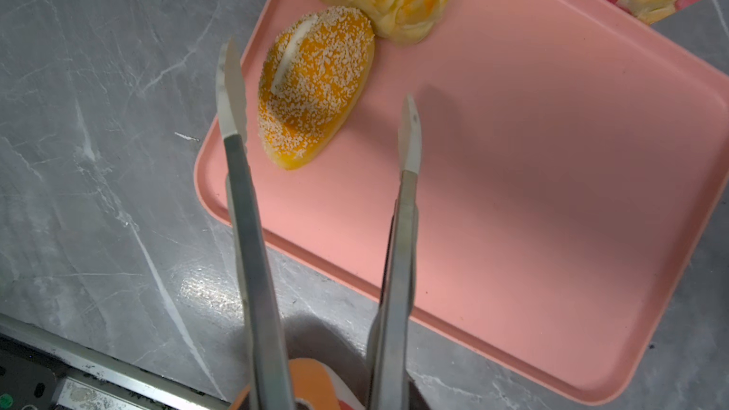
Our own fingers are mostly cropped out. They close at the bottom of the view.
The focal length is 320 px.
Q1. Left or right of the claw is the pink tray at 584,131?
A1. right

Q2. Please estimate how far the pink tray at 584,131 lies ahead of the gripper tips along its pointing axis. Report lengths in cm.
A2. Roughly 19.5 centimetres.

